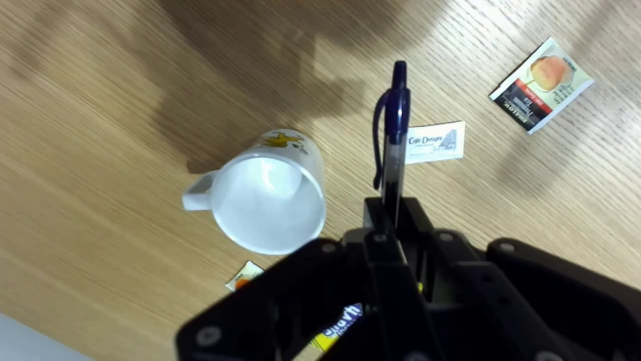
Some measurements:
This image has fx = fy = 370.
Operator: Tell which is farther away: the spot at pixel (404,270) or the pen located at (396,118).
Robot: pen located at (396,118)
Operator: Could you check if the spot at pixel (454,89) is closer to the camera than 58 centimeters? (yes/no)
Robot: yes
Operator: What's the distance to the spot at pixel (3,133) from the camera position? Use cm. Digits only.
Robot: 40.5
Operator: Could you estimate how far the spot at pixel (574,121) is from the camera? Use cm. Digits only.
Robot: 33.1
